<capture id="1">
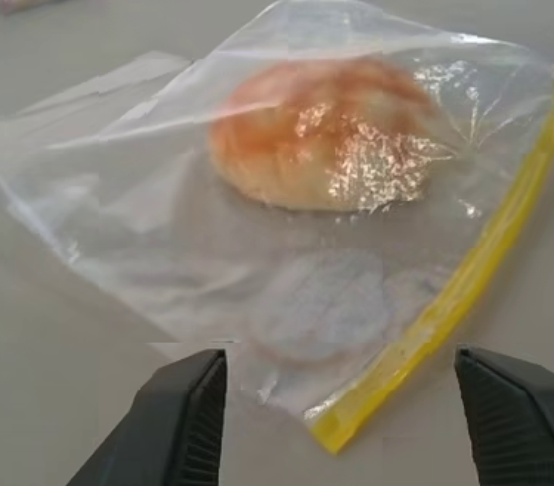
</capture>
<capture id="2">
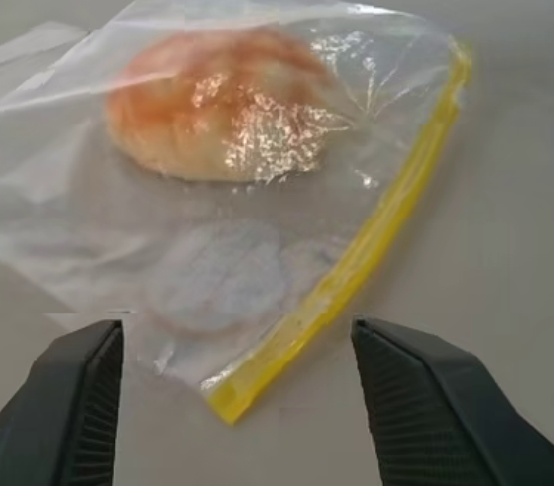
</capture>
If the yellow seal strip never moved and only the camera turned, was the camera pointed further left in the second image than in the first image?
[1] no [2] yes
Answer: 1
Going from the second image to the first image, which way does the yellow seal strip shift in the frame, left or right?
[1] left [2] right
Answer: 2
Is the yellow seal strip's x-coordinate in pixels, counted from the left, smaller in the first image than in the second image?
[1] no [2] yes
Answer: 1
